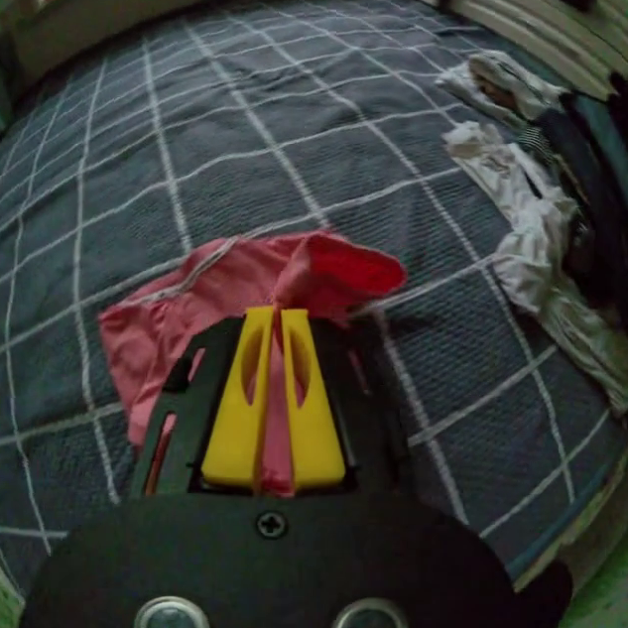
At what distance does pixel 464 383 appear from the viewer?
0.30 metres

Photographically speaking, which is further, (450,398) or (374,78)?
(374,78)

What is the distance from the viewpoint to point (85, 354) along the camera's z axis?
10.99 inches

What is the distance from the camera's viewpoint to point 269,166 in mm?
383

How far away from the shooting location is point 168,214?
13.73 inches

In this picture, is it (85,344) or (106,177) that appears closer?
(85,344)

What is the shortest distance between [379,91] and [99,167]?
570 millimetres

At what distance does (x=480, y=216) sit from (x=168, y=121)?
22.78 inches

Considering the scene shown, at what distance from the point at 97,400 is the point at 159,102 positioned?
610 mm

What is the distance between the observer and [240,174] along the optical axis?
375 mm

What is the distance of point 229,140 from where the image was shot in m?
0.40

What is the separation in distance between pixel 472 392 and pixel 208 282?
0.33 metres

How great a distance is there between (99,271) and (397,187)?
0.45 m

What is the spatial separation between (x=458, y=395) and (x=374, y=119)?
456 mm

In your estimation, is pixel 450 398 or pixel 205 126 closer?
pixel 450 398

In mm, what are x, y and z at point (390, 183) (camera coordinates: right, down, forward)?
(116, -191, 382)

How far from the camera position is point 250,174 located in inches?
14.80

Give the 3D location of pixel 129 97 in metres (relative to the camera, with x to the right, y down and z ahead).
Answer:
(-0.438, -0.543, 0.466)

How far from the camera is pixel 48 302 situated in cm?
29.6

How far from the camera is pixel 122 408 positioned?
0.26 meters

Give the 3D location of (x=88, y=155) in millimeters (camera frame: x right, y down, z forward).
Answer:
(-454, -334, 398)
